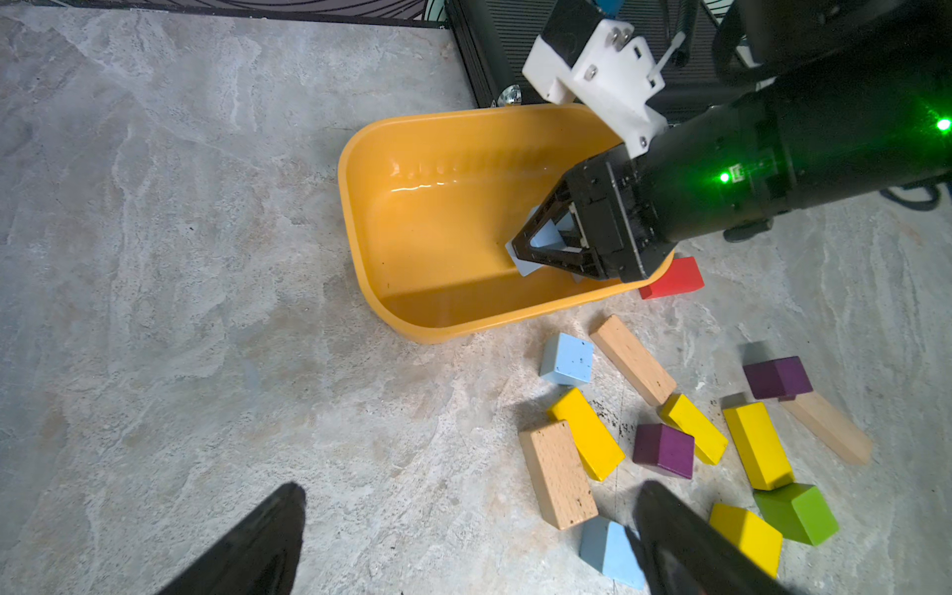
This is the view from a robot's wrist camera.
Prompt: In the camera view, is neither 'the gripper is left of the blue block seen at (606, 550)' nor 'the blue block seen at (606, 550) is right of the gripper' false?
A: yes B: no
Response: A

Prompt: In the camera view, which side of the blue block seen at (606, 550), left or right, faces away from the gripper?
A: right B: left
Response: A

